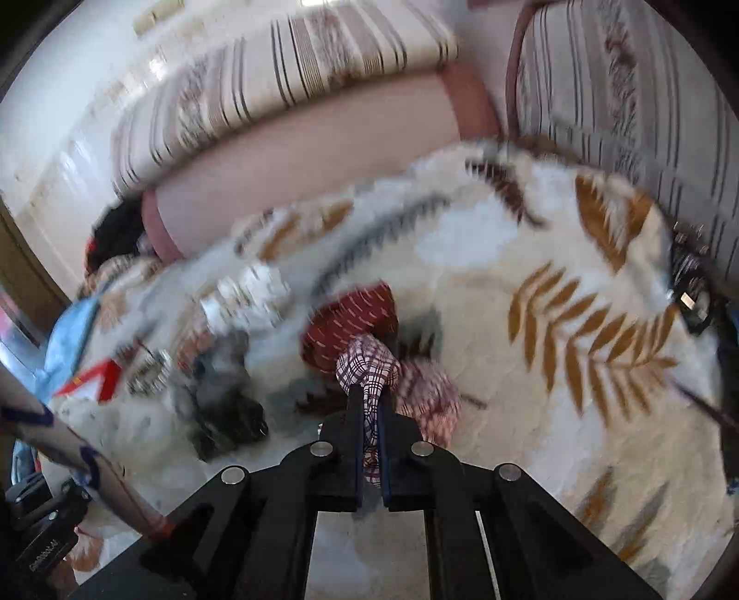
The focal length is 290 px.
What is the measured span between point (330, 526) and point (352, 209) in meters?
0.360

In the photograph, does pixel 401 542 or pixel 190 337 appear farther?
pixel 190 337

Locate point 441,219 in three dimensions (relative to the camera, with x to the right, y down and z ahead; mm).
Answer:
(85, -111, 293)

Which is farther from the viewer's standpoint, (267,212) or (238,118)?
(267,212)

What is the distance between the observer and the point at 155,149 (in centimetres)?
34.9

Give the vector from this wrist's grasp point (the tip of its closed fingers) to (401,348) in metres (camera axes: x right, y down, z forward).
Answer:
(0.026, -0.015, 0.080)

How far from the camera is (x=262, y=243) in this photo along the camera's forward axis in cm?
38.4

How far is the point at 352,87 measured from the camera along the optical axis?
1.219ft

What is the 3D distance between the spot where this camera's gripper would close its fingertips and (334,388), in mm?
79

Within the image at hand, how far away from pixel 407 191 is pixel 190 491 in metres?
0.423

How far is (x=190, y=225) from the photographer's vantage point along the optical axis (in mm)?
488

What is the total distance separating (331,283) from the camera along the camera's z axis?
278 millimetres

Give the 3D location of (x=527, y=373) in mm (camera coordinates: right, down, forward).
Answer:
(107, 36, 162)

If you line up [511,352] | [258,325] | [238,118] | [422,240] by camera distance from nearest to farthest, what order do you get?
[511,352] → [258,325] → [422,240] → [238,118]

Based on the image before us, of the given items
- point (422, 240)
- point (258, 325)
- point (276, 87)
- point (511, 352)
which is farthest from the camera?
point (276, 87)

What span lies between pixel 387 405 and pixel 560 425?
0.382ft

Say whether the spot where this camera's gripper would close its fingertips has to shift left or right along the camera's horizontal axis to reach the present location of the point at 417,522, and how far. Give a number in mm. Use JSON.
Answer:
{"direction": "right", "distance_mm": 28}

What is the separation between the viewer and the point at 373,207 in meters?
0.355

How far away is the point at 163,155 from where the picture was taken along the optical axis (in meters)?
0.361

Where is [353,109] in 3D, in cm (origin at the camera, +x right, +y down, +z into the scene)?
(-1.9, -36.4, 39.3)

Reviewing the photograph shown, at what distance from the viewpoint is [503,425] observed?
0.147m

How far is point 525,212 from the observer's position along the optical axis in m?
0.260

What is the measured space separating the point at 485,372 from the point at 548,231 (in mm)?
174

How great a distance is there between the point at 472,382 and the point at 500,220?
0.185 m

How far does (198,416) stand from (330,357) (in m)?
0.105

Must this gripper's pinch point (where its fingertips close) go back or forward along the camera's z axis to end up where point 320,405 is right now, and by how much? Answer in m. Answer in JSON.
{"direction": "forward", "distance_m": 0.068}

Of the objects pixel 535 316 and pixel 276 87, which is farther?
pixel 276 87
